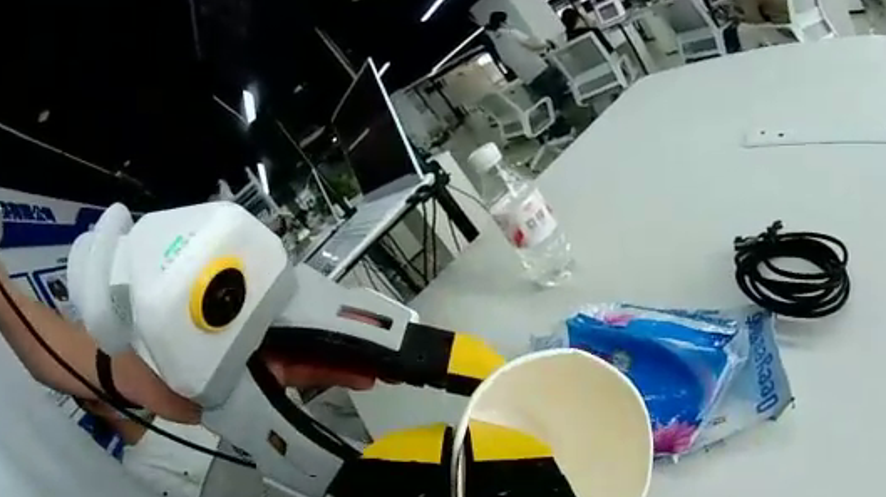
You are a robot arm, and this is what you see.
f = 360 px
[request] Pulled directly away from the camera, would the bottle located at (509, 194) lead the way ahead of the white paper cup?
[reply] Yes
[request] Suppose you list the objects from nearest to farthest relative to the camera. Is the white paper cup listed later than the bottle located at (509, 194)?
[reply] No
